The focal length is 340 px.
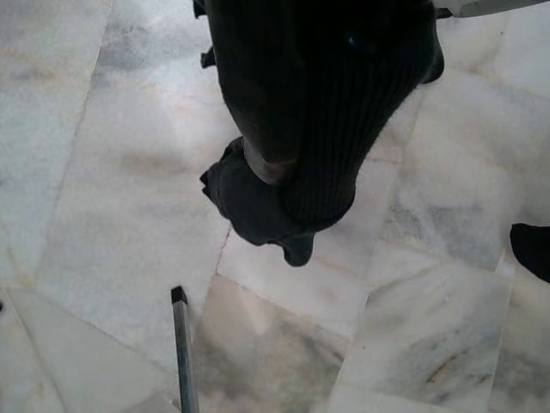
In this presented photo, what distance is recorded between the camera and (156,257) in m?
0.621

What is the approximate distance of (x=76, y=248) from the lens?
612mm

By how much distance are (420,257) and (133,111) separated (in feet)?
1.930

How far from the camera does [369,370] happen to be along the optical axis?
0.668 metres

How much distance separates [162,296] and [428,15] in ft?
2.072

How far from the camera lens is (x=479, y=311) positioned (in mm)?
666

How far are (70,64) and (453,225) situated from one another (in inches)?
29.32

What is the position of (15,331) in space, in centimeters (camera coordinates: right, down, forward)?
(-47.9, 22.5, 62.1)

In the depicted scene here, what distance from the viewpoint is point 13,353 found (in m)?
0.624

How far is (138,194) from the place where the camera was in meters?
0.607

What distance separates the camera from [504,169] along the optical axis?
2.084ft

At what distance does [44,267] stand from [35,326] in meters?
0.114

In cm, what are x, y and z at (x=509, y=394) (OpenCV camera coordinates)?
(48.0, 38.0, 69.2)

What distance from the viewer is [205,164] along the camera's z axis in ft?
1.984

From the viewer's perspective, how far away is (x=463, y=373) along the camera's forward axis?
0.680m

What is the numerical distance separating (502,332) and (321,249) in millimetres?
409

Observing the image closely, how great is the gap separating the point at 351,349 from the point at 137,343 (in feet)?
1.345

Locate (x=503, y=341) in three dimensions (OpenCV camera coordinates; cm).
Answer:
(45.7, 26.5, 67.7)
